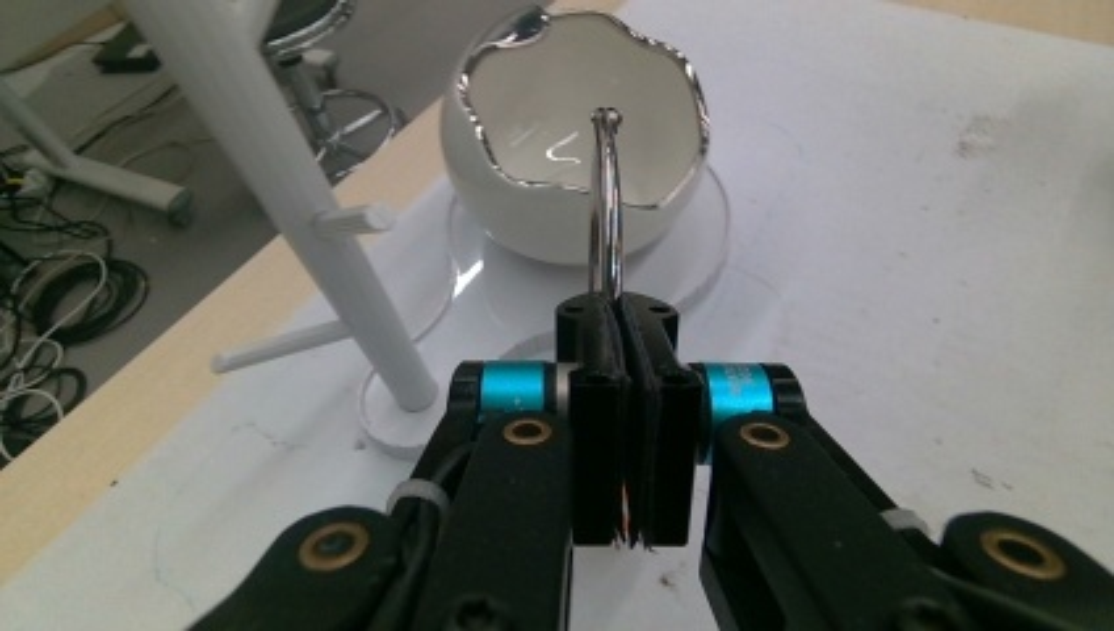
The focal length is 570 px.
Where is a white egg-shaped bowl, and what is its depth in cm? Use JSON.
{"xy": [563, 64], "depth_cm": 30.3}
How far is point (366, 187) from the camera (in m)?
0.410
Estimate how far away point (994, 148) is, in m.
0.360
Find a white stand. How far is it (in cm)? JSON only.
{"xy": [190, 30], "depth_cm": 12.4}
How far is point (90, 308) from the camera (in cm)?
123.8
